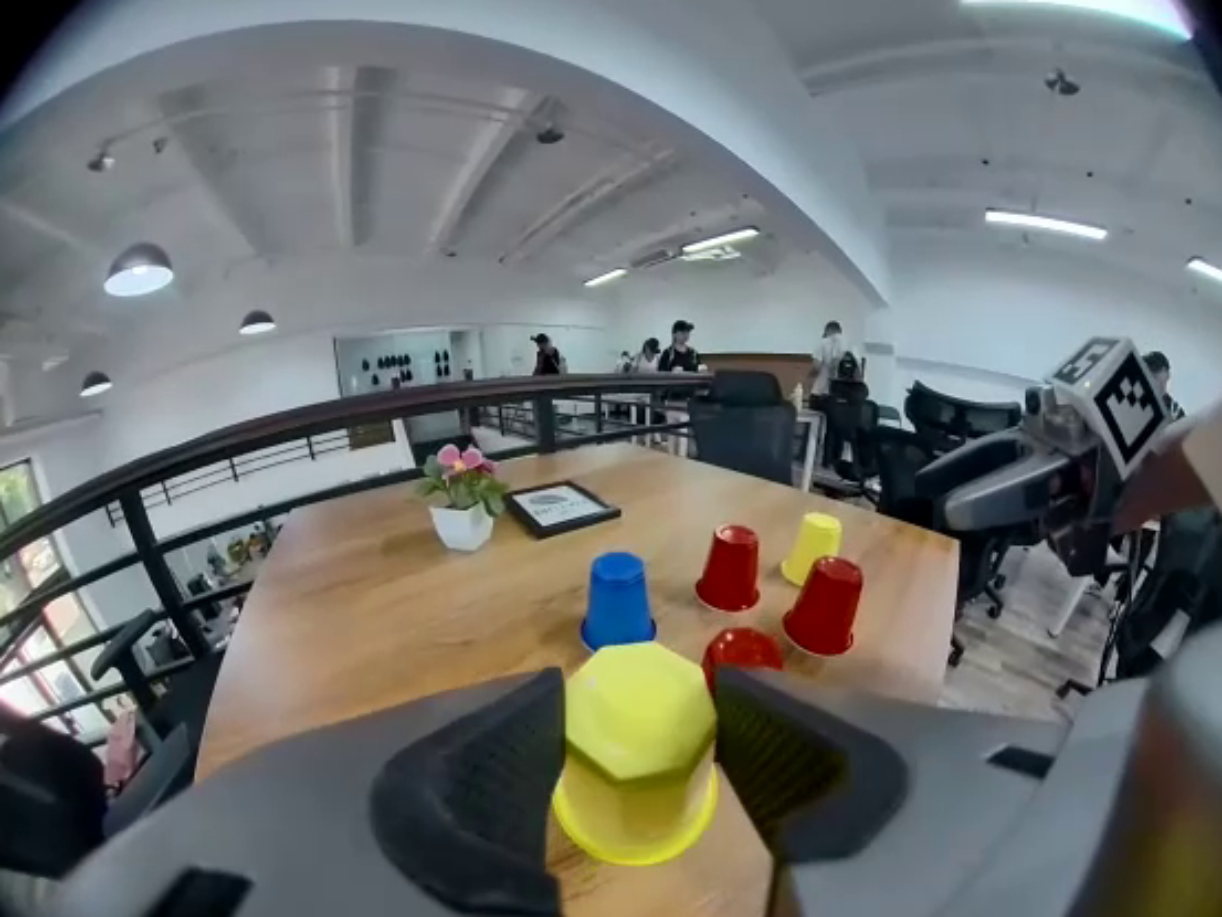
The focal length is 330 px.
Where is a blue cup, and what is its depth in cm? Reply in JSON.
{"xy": [619, 608], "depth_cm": 27.8}
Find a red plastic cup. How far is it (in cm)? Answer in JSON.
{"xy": [743, 648], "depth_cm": 19.7}
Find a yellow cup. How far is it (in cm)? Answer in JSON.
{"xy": [820, 533], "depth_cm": 36.5}
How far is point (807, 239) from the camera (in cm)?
198.6
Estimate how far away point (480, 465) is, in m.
0.426
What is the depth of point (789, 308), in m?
4.036
